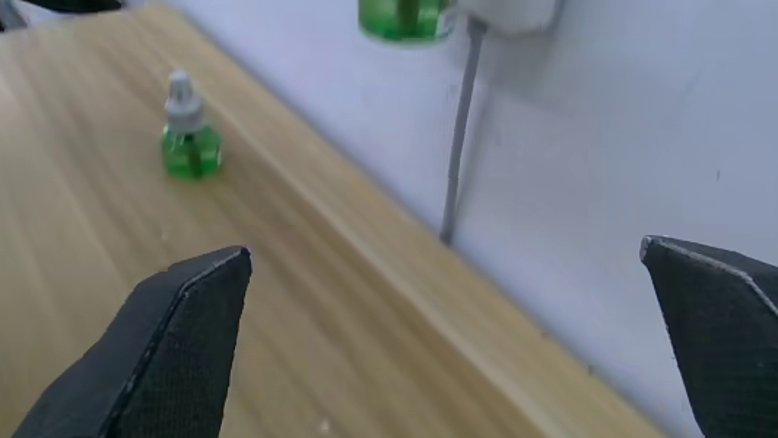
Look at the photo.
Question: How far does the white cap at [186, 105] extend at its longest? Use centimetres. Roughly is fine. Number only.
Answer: 4

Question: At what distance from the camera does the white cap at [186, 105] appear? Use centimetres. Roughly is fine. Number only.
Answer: 40

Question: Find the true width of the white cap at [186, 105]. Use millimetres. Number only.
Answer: 25

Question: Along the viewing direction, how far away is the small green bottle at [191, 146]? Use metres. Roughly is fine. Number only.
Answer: 0.42

